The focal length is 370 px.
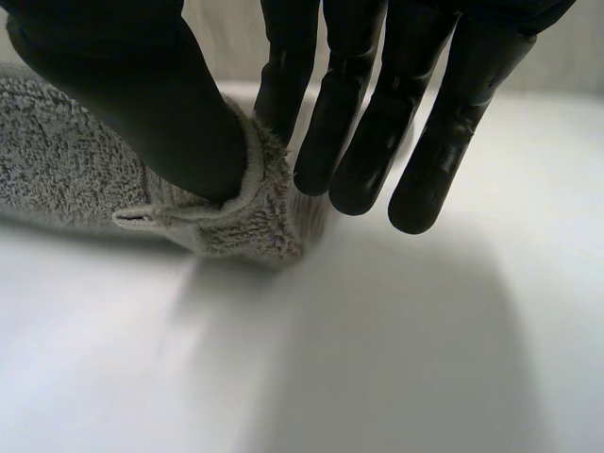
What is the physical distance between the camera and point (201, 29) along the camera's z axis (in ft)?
2.134

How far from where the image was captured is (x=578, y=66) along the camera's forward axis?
56.3 cm

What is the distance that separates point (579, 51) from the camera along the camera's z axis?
55.5cm

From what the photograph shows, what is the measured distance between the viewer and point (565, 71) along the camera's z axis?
1.870ft

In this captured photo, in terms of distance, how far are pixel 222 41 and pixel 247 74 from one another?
2.74 inches

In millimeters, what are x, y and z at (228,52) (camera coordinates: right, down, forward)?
(-124, -304, 658)

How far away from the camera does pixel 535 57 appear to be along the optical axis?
0.569m

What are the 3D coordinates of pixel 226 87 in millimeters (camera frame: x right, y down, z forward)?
(-128, -241, 656)

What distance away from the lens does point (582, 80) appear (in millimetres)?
571

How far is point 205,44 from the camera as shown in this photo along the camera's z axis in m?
0.662

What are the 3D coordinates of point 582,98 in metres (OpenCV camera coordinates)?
(0.444, -0.195, 0.576)

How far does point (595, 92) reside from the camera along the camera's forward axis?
575mm

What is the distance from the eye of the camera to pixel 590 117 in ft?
1.701

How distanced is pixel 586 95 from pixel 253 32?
54.8 centimetres
